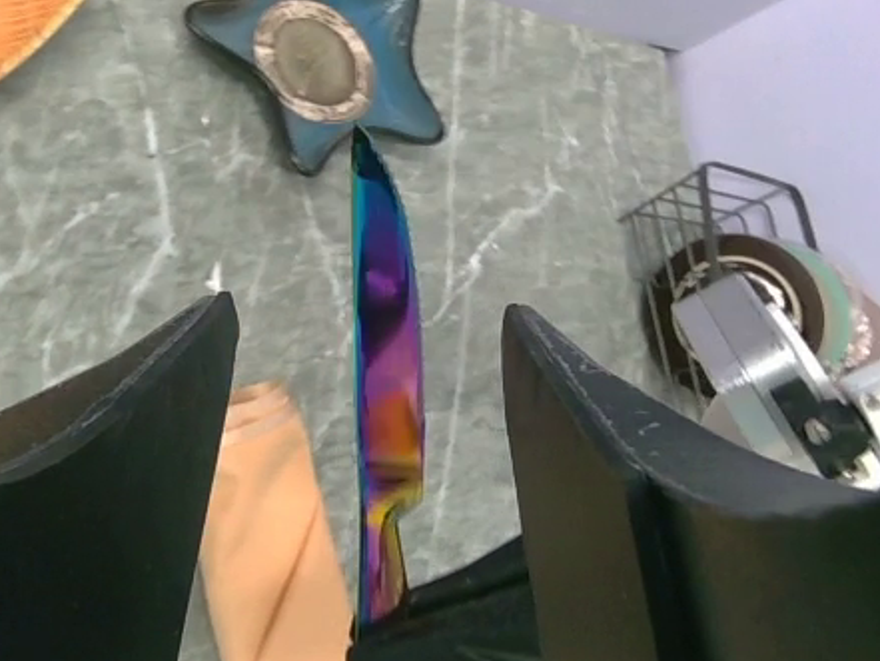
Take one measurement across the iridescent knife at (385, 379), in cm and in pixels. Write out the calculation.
Actual span ≈ 1.8 cm
Endpoints: (356, 380), (422, 379)
Span in pixels = √((422 - 356)² + (380 - 379)²) = 66 px
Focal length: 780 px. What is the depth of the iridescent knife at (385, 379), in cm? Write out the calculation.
Depth = focal length · actual span / span in pixels = 780 · 1.8 / 66 = 21.3 cm
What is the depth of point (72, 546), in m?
0.077
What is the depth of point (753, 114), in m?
0.906
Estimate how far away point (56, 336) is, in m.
0.450
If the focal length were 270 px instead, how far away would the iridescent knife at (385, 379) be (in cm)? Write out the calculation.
Depth = focal length · actual span / span in pixels = 270 · 1.8 / 66 = 7.4 cm
